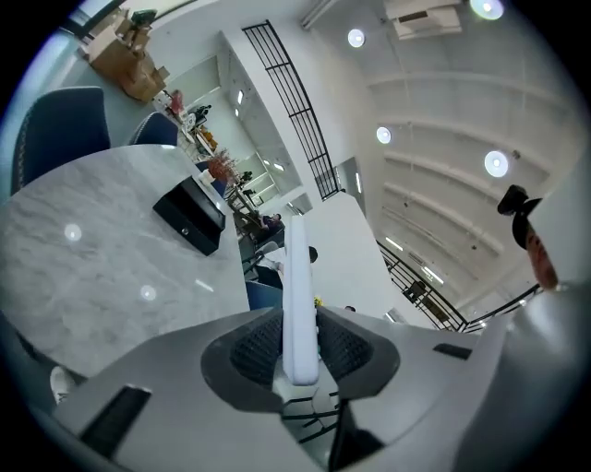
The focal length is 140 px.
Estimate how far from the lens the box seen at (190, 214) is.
Somewhere near 0.44 metres.
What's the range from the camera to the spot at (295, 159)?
3.80 metres, roughly.
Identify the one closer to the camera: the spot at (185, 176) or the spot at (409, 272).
That's the spot at (185, 176).
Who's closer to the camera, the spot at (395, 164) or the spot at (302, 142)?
I'd say the spot at (302, 142).
